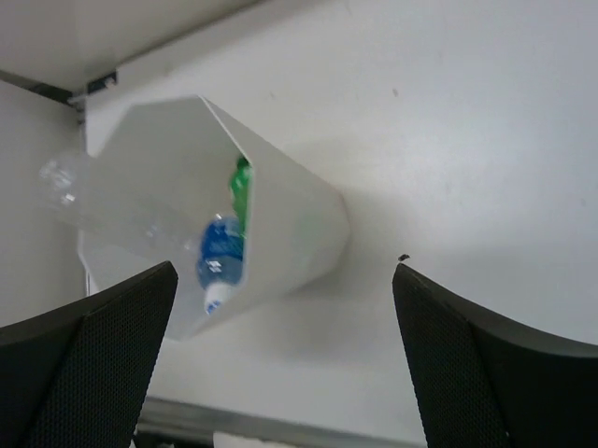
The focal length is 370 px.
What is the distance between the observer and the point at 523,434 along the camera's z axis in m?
0.067

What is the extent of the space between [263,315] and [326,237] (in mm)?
224

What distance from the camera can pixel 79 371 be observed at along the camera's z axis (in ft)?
0.283

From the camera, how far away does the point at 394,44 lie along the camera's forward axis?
51.7 centimetres

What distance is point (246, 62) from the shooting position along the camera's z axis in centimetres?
63.9

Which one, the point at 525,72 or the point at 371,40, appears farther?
the point at 371,40

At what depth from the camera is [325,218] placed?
431mm

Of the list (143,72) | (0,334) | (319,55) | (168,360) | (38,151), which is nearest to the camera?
(0,334)

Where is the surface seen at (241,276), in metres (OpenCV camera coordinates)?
(-0.057, 0.047, 0.365)

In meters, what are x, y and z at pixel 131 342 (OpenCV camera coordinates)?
(-0.052, 0.035, 0.112)

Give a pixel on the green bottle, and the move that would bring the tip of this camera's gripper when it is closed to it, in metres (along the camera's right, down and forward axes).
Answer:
(241,189), offset (-0.059, -0.062, 0.267)

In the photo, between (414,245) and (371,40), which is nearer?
(414,245)

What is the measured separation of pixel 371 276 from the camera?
1.709 ft

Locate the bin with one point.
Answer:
(290, 247)

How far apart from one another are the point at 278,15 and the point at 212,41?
144 millimetres

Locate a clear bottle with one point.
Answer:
(65, 182)

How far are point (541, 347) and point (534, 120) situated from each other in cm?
46.2

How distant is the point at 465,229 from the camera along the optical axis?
1.527 ft

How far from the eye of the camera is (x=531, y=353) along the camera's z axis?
6.3 centimetres

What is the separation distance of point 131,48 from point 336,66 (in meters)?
0.438

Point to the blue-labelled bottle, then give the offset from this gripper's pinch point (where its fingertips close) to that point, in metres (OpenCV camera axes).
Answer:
(220, 252), offset (-0.076, 0.007, 0.233)
